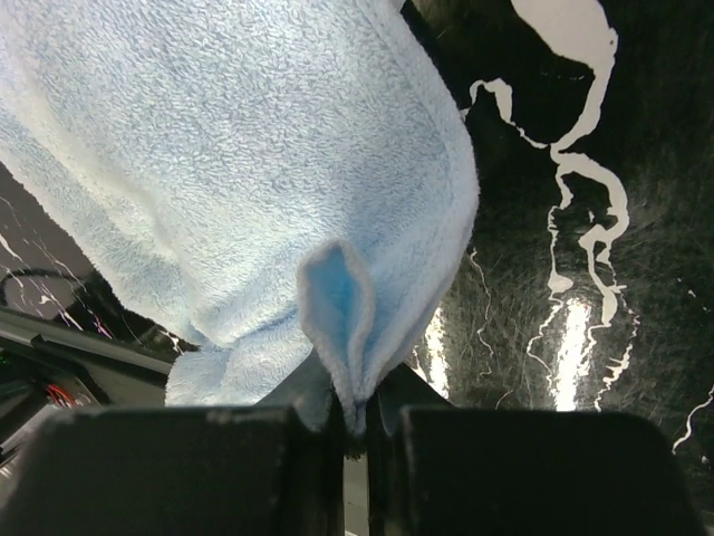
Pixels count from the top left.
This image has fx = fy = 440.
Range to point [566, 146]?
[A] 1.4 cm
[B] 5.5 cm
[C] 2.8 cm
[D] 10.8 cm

[D]

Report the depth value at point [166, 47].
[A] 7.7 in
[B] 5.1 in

[B]

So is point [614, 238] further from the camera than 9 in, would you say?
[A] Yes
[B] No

[B]

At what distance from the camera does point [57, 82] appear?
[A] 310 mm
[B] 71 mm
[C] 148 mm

[C]

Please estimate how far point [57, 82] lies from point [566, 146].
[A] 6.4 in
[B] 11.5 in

[A]

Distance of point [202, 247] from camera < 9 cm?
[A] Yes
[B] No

[B]

